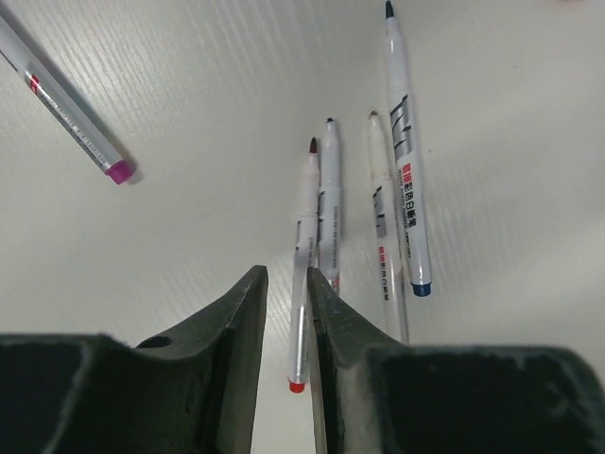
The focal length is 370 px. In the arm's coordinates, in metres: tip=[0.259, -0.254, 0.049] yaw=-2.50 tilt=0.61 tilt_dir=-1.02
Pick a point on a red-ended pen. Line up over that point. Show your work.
Red-ended pen: at (304, 246)
Going straight down, the gripper lands at: (301, 249)
Error right in the image ≈ 0.001 m
Error up in the image ≈ 0.002 m
Image right, in the arm's axes = (cos(yaw), sin(yaw)) = (cos(-2.50), sin(-2.50)) = (-0.801, -0.598)
Image up, in the arm's axes = (-sin(yaw), cos(yaw)) = (0.598, -0.801)
Move = error right * image right + error up * image up = 0.001 * (-0.801, -0.598) + 0.002 * (0.598, -0.801) = (0.000, -0.002) m
Goal = tip + move = (0.259, -0.254) + (0.000, -0.002) = (0.259, -0.256) m
Length of the move = sqrt(0.000^2 + (-0.002)^2) = 0.002 m
Lined up to begin with (within 0.02 m)? 0.002 < 0.02, so yes
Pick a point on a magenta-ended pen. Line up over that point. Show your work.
Magenta-ended pen: at (71, 108)
Going straight down, the gripper lands at: (301, 249)
Error right in the image ≈ -0.098 m
Error up in the image ≈ 0.067 m
Image right, in the arm's axes = (cos(yaw), sin(yaw)) = (cos(-2.50), sin(-2.50)) = (-0.801, -0.598)
Image up, in the arm's axes = (-sin(yaw), cos(yaw)) = (0.598, -0.801)
Move = error right * image right + error up * image up = -0.098 * (-0.801, -0.598) + 0.067 * (0.598, -0.801) = (0.119, 0.005) m
Goal = tip + move = (0.259, -0.254) + (0.119, 0.005) = (0.378, -0.249) m
Length of the move = sqrt(0.119^2 + 0.005^2) = 0.119 m
Lined up to begin with (within 0.02 m)? 0.119 >= 0.02, so no
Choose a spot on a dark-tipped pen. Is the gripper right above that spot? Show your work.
Dark-tipped pen: at (330, 194)
Going straight down, the gripper lands at: (301, 249)
Error right in the image ≈ 0.014 m
Error up in the image ≈ 0.027 m
Image right, in the arm's axes = (cos(yaw), sin(yaw)) = (cos(-2.50), sin(-2.50)) = (-0.801, -0.598)
Image up, in the arm's axes = (-sin(yaw), cos(yaw)) = (0.598, -0.801)
Move = error right * image right + error up * image up = 0.014 * (-0.801, -0.598) + 0.027 * (0.598, -0.801) = (0.005, -0.030) m
Goal = tip + move = (0.259, -0.254) + (0.005, -0.030) = (0.264, -0.284) m
Length of the move = sqrt(0.005^2 + (-0.030)^2) = 0.030 m
Lined up (within 0.02 m)? 0.030 >= 0.02, so no
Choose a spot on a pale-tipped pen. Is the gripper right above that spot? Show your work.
Pale-tipped pen: at (383, 222)
Going straight down, the gripper lands at: (301, 249)
Error right in the image ≈ 0.039 m
Error up in the image ≈ 0.013 m
Image right, in the arm's axes = (cos(yaw), sin(yaw)) = (cos(-2.50), sin(-2.50)) = (-0.801, -0.598)
Image up, in the arm's axes = (-sin(yaw), cos(yaw)) = (0.598, -0.801)
Move = error right * image right + error up * image up = 0.039 * (-0.801, -0.598) + 0.013 * (0.598, -0.801) = (-0.023, -0.034) m
Goal = tip + move = (0.259, -0.254) + (-0.023, -0.034) = (0.236, -0.288) m
Length of the move = sqrt((-0.023)^2 + (-0.034)^2) = 0.041 m
Lined up (within 0.02 m)? 0.041 >= 0.02, so no
